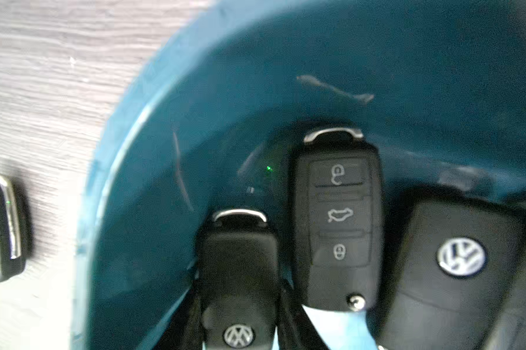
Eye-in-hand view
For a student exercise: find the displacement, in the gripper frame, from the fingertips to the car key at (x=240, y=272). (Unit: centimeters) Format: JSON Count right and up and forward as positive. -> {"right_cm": -0.3, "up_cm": 2.5, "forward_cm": -1.2}
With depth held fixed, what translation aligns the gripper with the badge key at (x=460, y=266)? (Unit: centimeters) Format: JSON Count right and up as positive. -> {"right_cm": 6.6, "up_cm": 3.7}
